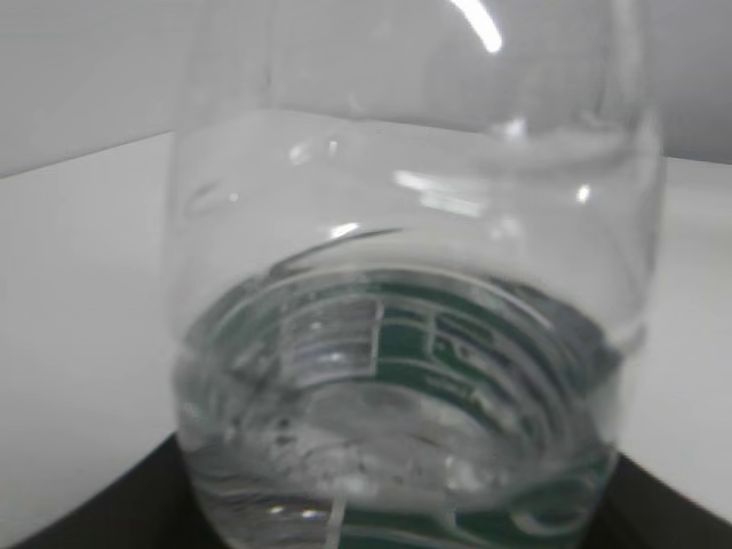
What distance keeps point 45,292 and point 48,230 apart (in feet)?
0.27

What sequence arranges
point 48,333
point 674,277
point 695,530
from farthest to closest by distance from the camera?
1. point 674,277
2. point 48,333
3. point 695,530

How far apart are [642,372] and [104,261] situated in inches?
10.88

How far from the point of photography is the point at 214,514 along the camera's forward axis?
9.2cm

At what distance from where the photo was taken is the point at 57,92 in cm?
45.7

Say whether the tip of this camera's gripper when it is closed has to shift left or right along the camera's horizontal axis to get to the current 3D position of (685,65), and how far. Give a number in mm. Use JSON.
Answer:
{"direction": "right", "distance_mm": 321}

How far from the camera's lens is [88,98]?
0.49 meters

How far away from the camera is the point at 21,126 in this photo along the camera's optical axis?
1.432ft

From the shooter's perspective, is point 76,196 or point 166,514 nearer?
point 166,514

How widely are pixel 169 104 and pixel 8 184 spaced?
0.21 m

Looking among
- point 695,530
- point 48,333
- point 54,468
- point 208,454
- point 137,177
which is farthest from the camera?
point 137,177

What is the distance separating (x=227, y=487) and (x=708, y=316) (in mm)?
282

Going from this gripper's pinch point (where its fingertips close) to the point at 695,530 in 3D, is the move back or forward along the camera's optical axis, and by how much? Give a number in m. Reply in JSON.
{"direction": "back", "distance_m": 0.052}

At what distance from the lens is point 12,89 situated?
42.2 centimetres

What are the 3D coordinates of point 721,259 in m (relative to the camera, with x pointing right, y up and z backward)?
(0.229, -0.002, -0.367)

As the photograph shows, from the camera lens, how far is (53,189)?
1.345 feet

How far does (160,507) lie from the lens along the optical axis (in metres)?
0.07

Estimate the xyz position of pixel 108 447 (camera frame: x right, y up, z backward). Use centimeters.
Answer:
(-8.5, -6.3, -18.7)

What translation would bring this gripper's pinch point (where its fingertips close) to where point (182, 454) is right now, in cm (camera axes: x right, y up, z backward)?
(-3.1, 0.4, 3.2)

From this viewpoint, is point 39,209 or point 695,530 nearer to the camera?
point 695,530

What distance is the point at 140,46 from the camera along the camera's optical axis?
1.718ft

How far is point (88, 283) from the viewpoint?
11.42 inches

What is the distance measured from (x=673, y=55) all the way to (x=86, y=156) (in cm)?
57.0

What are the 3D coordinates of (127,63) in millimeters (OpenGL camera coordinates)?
(-217, 175, -517)

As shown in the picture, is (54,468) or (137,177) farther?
(137,177)

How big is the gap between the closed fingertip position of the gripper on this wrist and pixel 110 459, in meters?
0.11

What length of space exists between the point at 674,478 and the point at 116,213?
0.34 meters
